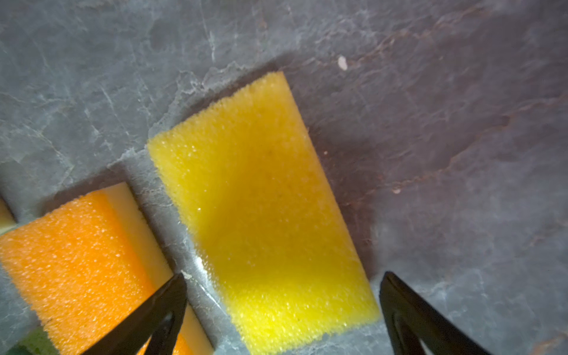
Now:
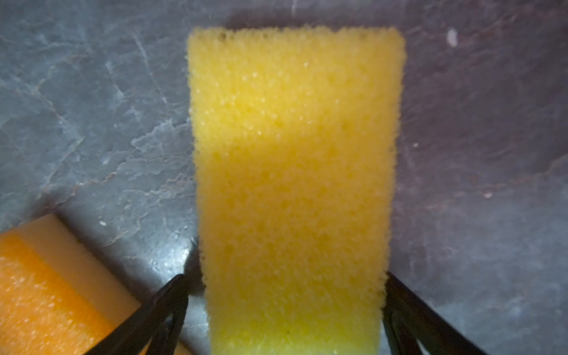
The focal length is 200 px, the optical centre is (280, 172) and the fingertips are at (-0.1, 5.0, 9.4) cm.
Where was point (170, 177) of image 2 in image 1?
[137, 191]
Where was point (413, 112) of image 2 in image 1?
[319, 126]
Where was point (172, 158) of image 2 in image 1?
[137, 176]
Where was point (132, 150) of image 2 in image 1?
[108, 172]
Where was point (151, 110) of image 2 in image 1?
[118, 141]
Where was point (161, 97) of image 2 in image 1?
[125, 131]
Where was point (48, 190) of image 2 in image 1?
[53, 205]
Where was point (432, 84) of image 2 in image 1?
[331, 102]
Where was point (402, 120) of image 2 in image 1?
[311, 133]
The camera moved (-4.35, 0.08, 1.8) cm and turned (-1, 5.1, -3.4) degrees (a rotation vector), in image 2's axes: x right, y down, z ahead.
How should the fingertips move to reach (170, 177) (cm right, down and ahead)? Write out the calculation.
In image 1: (137, 191)
Lens distortion: small
Corrected for the turn = (137, 191) rotated by (1, -5.1, 3.4) degrees = (108, 179)
Parallax in x = 108 - 170 = -62 px
Pixels from centre = 108 - 280 = -172 px
Depth = (focal length * move right - pixels from centre * move ahead) / parallax = (200 * (-4.35) - (-172) * 1.8) / (-62) = (-870 - (-309.6)) / (-62) = -560.4 / (-62) = 9.0 cm
Right of the camera = (x - centre x) * depth / focal length = (170 - 280) * 9.0 / 200 = -5.0 cm
Down from the camera = (y - centre y) * depth / focal length = (177 - 172) * 9.0 / 200 = 0.2 cm
From the fingertips = (right, down, depth) - fingertips = (-5.0, 0.2, 9.0) - (-0.1, 5.0, 9.4) = (-4.9, -4.8, -0.4) cm
Would the fingertips close on that exact spot? no
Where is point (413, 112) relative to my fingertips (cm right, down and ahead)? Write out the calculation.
In image 1: (319, 126)
Lens distortion: small
Corrected for the turn = (319, 126) rotated by (1, -5.1, 3.4) degrees = (304, 125)
Parallax in x = 304 - 413 = -109 px
Pixels from centre = 304 - 280 = 24 px
Depth = (focal length * move right - pixels from centre * move ahead) / parallax = (200 * (-4.35) - 24 * 1.8) / (-109) = (-870 - 43.2) / (-109) = -913.2 / (-109) = 8.4 cm
Right of the camera = (x - centre x) * depth / focal length = (413 - 280) * 8.4 / 200 = 5.6 cm
Down from the camera = (y - centre y) * depth / focal length = (112 - 172) * 8.4 / 200 = -2.5 cm
From the fingertips = (right, down, depth) - fingertips = (5.6, -2.5, 8.4) - (-0.1, 5.0, 9.4) = (5.7, -7.5, -1.0) cm
Would the fingertips close on that exact spot? no
